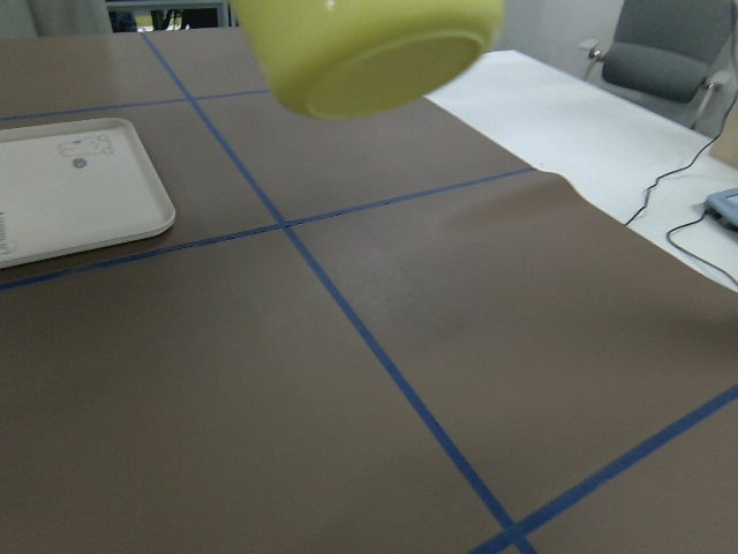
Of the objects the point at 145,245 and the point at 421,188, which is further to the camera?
the point at 421,188

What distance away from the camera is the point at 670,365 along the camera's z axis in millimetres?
494

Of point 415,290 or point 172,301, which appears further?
point 415,290

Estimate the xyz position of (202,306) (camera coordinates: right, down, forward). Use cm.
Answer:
(-15.9, 2.9, 50.4)

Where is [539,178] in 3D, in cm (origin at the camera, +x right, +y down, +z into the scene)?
(24.3, -13.9, 76.7)

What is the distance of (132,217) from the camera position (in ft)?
1.985

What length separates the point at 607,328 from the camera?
1.728 feet

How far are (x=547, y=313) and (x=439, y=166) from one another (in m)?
0.312

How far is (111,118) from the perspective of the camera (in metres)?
0.784

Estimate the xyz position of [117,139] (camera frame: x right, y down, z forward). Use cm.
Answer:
(-35.5, -19.1, 74.7)

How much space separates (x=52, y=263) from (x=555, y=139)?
38.74 inches

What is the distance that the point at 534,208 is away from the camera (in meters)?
0.699

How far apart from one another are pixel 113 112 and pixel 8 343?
0.489 meters

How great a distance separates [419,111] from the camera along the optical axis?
3.044 ft

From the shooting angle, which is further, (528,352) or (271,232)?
(271,232)

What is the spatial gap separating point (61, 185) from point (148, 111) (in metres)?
0.241

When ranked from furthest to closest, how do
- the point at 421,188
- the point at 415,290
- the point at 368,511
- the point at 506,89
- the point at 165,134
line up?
the point at 506,89, the point at 165,134, the point at 421,188, the point at 415,290, the point at 368,511

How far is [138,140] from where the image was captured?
74.2 centimetres

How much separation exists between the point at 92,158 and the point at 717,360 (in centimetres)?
75.8

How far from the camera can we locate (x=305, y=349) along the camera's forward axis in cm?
47.3

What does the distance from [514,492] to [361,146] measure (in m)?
0.559

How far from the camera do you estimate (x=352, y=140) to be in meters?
0.814

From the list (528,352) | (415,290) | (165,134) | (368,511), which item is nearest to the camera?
(368,511)
